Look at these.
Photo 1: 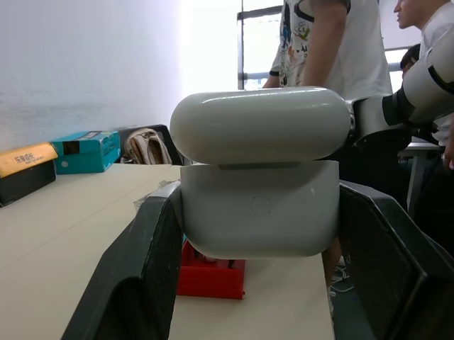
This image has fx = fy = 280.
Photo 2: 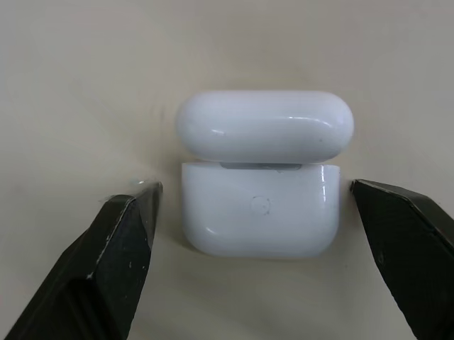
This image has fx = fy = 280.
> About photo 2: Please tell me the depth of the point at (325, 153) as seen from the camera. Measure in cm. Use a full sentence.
The distance between the camera and the point at (325, 153) comes out to 7.8 centimeters.
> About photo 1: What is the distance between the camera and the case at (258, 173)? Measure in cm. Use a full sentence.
The distance from the camera to the case at (258, 173) is 8.5 centimeters.
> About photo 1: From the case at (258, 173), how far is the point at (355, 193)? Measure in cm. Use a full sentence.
Measured point to point, the case at (258, 173) and the point at (355, 193) are 2.9 centimeters apart.
